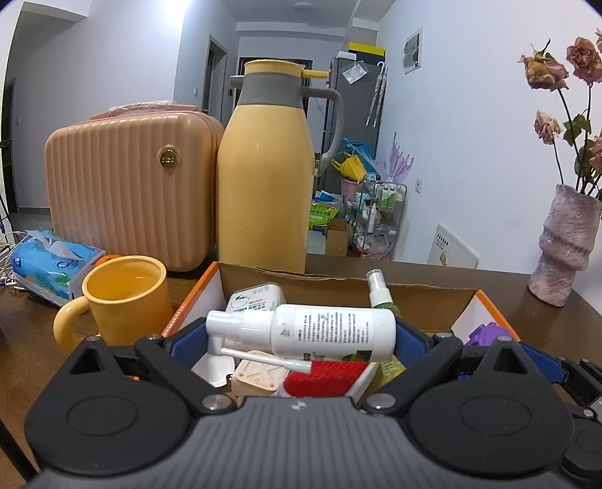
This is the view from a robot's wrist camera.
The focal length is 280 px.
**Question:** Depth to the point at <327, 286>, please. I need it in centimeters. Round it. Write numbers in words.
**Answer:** Thirty-one centimetres

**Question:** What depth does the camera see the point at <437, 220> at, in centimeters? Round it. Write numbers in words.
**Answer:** One hundred forty-three centimetres

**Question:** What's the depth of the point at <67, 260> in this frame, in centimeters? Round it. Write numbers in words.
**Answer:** Twenty-eight centimetres

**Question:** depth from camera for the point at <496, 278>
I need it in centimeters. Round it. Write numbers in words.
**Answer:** Fifty centimetres

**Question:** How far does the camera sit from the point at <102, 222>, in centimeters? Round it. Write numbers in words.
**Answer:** Thirty-five centimetres

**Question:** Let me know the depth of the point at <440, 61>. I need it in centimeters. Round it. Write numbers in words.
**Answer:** One hundred twenty-eight centimetres

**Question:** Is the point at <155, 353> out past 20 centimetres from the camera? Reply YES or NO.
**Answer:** NO

